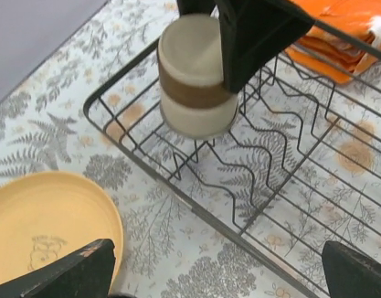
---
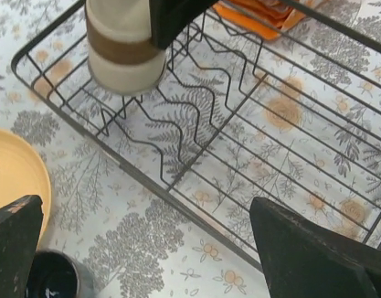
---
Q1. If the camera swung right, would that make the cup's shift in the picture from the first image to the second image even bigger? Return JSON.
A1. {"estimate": "yes"}

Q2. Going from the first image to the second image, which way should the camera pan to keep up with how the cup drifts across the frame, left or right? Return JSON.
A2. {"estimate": "left"}

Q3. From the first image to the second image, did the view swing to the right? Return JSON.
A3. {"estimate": "yes"}

